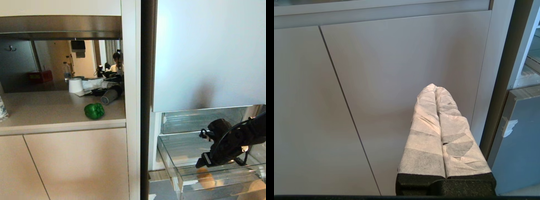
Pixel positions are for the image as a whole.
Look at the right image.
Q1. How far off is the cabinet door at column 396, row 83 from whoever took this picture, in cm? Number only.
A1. 56.0

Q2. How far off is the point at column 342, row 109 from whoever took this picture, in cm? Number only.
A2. 60.6

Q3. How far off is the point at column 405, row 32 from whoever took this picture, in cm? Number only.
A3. 46.4

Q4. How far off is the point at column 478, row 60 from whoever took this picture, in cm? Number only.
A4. 53.3

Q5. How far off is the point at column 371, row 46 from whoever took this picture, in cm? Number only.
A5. 48.0

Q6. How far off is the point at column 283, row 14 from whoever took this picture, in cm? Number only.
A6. 41.3

